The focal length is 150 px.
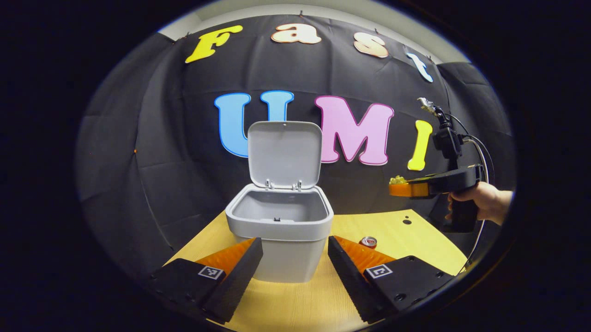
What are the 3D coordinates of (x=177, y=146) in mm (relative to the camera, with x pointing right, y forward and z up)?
(-580, 543, 132)

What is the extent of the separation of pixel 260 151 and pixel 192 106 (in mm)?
479

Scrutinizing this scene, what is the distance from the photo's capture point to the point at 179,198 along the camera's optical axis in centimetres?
59.8

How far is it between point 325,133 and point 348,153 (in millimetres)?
137

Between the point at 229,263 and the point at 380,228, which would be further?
the point at 380,228

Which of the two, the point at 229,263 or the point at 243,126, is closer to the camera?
the point at 229,263

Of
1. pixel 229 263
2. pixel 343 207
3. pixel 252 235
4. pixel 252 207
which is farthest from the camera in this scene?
pixel 343 207

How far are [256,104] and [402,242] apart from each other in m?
0.92

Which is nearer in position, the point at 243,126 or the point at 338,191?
the point at 243,126

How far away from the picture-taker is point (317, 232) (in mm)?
226

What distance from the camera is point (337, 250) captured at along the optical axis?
108 mm

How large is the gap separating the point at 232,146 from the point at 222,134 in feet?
0.25

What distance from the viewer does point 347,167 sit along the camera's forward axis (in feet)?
2.04

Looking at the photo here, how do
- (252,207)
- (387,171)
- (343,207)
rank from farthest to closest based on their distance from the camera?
1. (343,207)
2. (387,171)
3. (252,207)

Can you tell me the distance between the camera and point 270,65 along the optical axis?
18.01 inches

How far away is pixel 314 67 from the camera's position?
1.532ft

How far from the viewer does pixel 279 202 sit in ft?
1.46

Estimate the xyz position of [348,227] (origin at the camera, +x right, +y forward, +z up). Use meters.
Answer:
(0.252, 0.618, -0.309)

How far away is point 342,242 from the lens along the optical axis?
121mm

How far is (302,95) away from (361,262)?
0.60 m

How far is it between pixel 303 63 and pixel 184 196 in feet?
3.06

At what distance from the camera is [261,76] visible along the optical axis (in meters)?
0.47

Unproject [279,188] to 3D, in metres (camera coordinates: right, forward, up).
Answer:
(-0.046, 0.420, -0.061)
